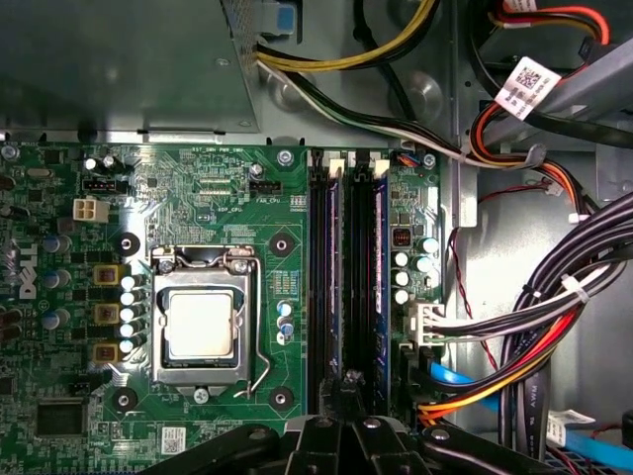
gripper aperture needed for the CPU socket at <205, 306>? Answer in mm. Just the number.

47

